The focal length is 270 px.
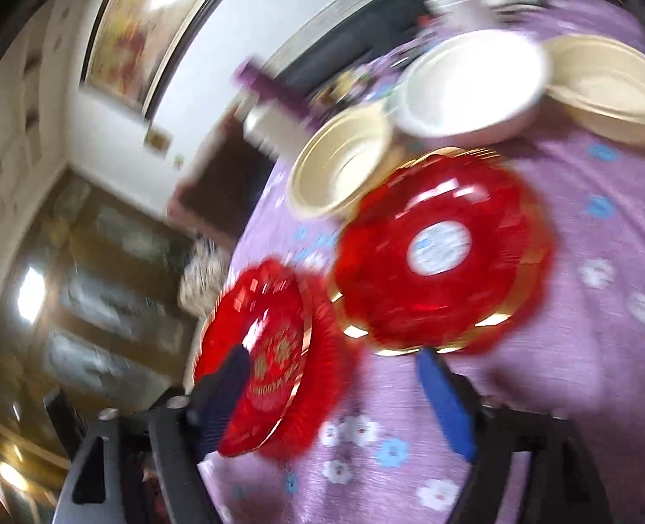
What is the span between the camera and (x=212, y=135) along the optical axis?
1.453 metres

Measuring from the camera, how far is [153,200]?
281.0cm

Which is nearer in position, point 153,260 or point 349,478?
point 349,478

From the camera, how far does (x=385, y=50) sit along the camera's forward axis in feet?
3.289

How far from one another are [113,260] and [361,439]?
3.336m

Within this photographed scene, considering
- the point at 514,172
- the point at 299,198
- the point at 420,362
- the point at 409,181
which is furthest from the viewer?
the point at 299,198

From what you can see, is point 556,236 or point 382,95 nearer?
point 556,236

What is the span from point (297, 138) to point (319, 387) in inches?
15.28

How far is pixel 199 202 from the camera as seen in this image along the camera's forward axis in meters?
1.280

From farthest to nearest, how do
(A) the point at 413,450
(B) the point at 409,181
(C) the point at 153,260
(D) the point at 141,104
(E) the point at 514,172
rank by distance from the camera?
(C) the point at 153,260, (D) the point at 141,104, (B) the point at 409,181, (E) the point at 514,172, (A) the point at 413,450

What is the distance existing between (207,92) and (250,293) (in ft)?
6.604

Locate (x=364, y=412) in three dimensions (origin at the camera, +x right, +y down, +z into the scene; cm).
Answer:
(2.9, 10.6, 16.5)

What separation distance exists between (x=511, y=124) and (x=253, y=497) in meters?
0.405

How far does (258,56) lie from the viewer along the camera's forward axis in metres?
1.348

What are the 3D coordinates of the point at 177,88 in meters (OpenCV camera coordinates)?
(-1.143, -1.377, 1.533)

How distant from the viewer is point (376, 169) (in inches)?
9.38

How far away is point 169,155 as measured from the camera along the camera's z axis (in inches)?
85.96

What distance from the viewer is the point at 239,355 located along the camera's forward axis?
10.8cm

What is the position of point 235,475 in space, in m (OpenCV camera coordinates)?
(-0.101, 0.238, 0.217)

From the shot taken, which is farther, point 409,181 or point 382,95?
point 382,95

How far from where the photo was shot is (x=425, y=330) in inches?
6.03

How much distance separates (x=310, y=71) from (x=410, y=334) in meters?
1.560

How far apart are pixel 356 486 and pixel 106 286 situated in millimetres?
3270
